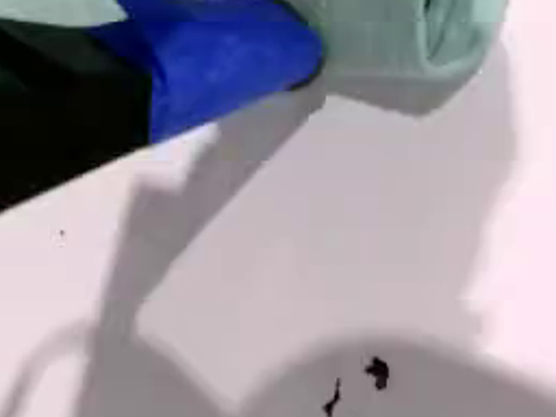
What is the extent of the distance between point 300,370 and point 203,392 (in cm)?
1.5

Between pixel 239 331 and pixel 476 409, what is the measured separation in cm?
3.3

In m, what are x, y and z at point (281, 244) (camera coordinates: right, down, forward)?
(0.001, 0.005, 0.119)

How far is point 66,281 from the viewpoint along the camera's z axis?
140 mm

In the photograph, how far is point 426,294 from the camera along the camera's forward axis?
10.6 cm

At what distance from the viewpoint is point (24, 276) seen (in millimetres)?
145

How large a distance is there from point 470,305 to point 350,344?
0.053 feet

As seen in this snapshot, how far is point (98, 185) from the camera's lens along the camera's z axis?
13.7cm

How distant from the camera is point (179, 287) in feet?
0.420

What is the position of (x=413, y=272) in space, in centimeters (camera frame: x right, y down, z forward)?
(1.5, 0.8, 10.7)

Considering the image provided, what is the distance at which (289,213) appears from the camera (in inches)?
4.64

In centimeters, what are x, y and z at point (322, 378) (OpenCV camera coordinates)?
(0.6, 2.1, 11.4)

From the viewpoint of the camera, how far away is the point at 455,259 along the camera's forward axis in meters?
0.104

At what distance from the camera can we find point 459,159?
0.341 ft

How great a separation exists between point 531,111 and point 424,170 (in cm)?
1.5

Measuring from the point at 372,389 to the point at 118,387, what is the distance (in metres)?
0.039

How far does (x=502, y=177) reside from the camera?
0.331 feet
